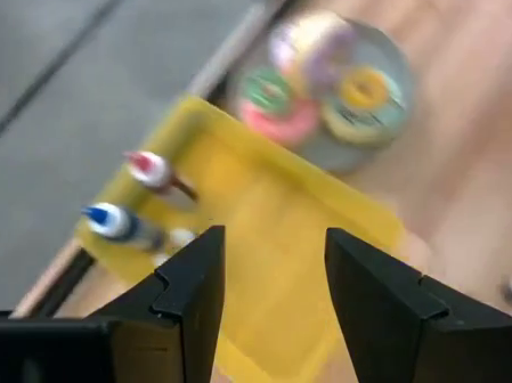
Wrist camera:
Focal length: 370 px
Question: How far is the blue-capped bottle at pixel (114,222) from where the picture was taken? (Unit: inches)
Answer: approx. 12.5 inches

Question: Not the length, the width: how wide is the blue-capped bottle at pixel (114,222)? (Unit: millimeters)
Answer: approx. 28 millimeters

